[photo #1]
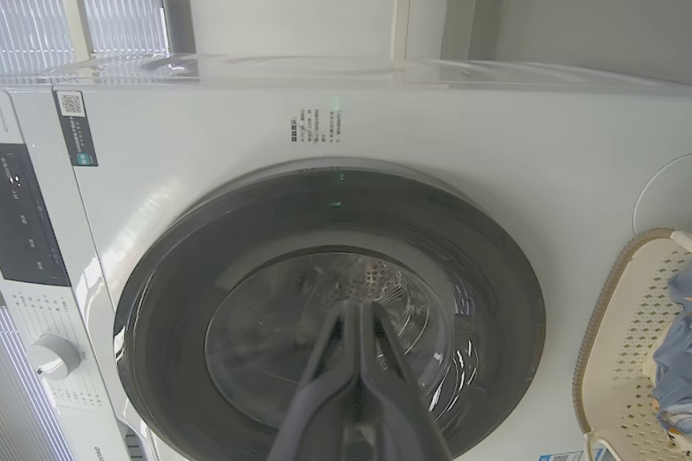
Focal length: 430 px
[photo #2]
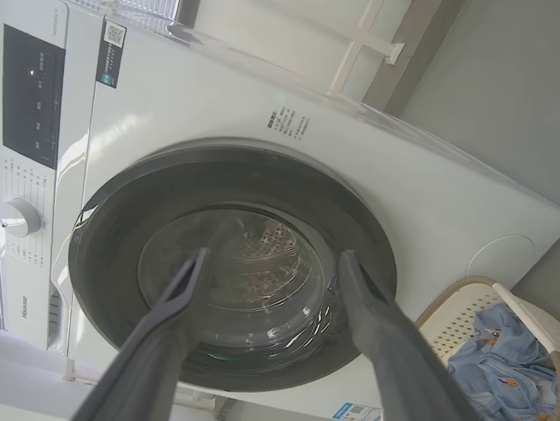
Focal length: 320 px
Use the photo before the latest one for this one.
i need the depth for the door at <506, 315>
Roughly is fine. 0.47m
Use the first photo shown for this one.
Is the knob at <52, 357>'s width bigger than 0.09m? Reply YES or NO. NO
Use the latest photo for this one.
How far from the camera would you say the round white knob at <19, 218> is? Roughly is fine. 0.45m
